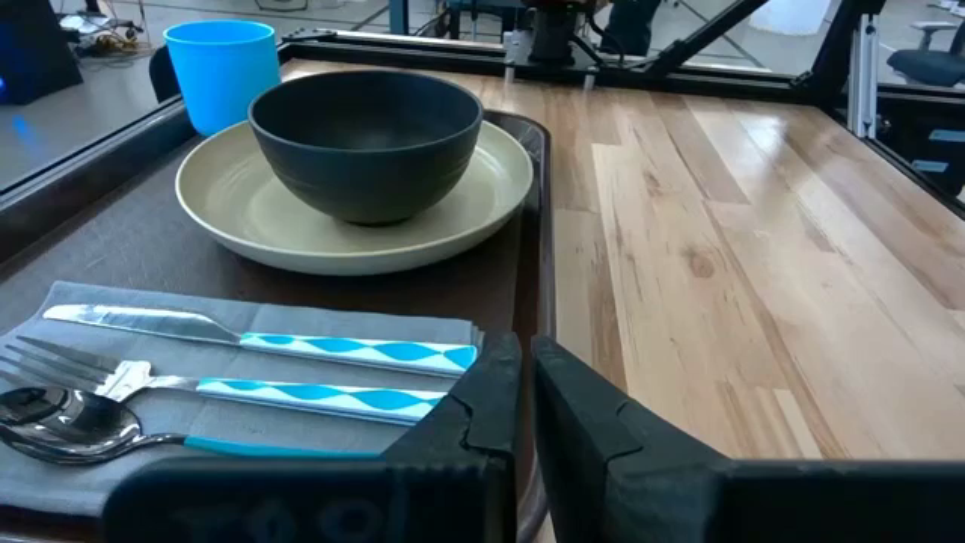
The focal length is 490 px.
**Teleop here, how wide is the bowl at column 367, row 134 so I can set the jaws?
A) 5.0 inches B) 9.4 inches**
A

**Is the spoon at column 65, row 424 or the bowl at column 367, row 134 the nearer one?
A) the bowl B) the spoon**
B

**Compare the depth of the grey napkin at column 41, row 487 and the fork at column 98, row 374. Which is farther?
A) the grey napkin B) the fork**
B

